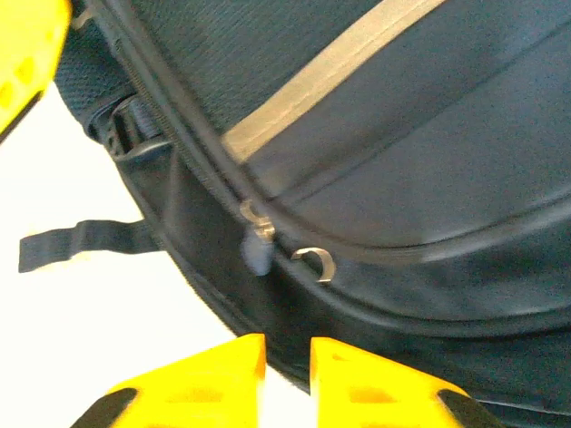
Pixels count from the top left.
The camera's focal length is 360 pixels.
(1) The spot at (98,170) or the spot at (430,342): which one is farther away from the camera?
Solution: The spot at (98,170).
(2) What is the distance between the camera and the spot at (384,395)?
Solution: 7.1cm.
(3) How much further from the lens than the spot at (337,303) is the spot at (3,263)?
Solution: 13.4cm.
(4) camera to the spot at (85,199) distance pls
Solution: 24.5cm.
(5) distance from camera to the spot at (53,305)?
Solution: 23.5cm.
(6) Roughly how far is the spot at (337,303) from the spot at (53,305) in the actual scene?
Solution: 20.8cm.
